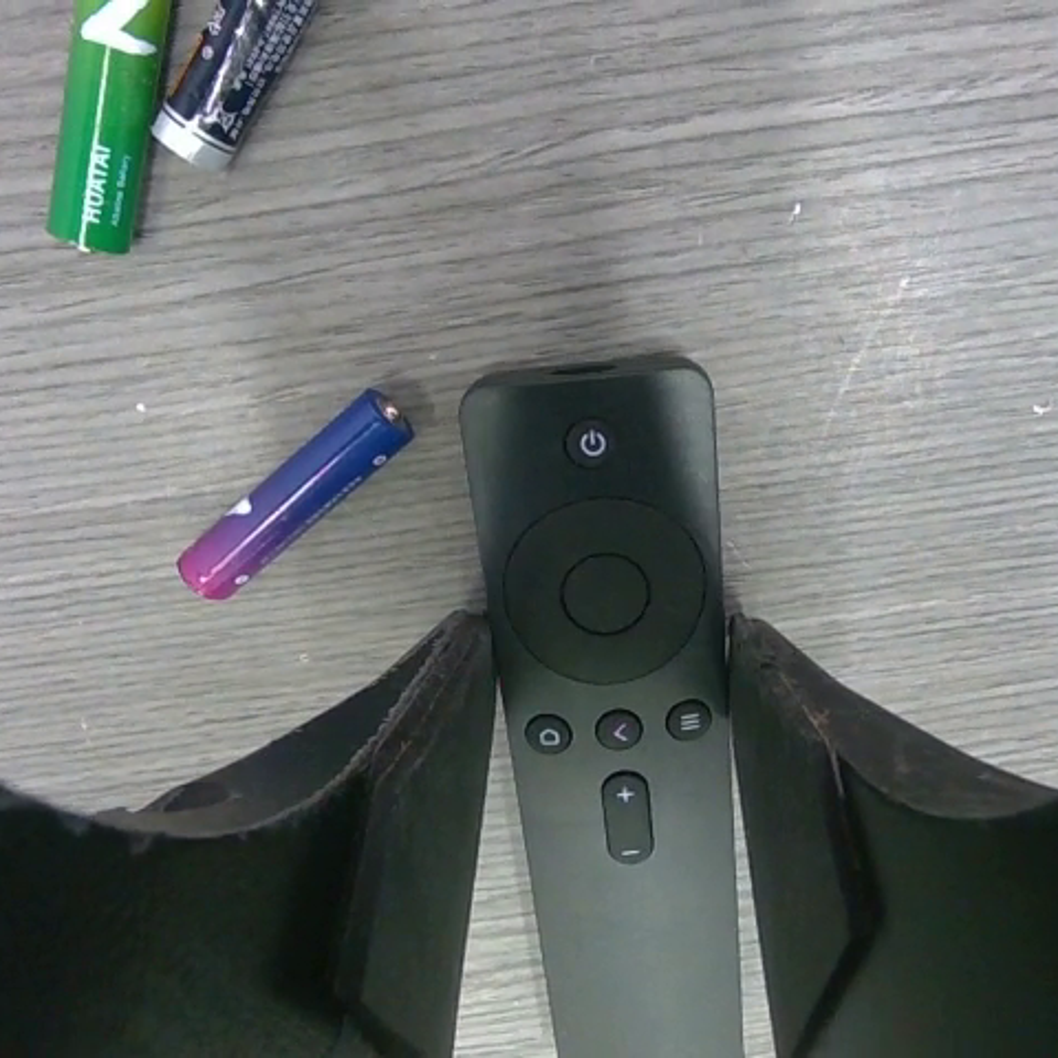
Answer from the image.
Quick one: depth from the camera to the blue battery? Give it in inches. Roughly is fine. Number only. 5
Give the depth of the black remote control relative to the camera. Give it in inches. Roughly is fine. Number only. 5
